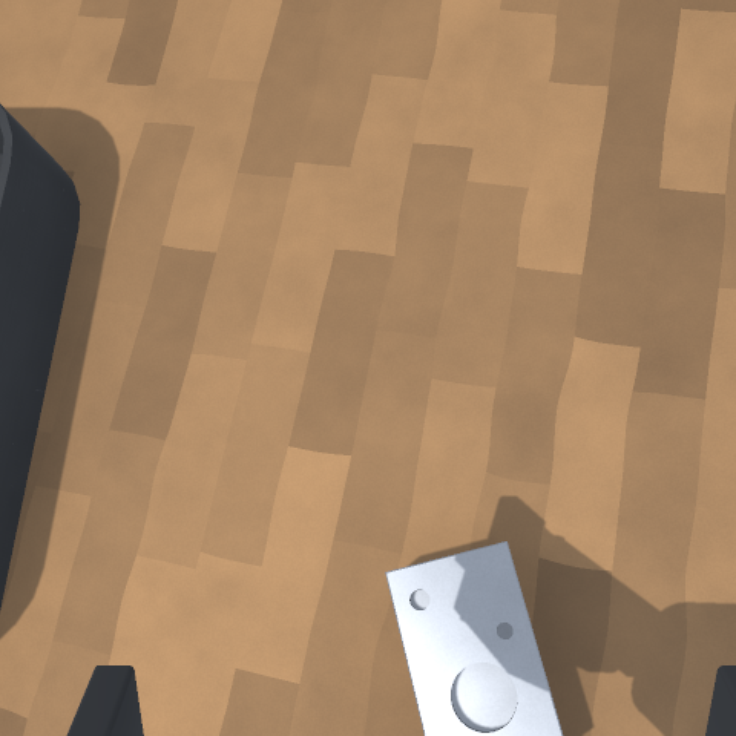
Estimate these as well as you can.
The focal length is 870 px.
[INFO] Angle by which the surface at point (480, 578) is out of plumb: 90 deg
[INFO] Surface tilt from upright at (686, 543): 90 deg
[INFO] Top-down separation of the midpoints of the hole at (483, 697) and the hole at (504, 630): 2.3 cm
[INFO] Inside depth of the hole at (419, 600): 0.4 cm
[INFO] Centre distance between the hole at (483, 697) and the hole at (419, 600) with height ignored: 3.8 cm
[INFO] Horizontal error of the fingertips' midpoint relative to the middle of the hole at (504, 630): 1.9 cm
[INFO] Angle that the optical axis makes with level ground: 71 deg
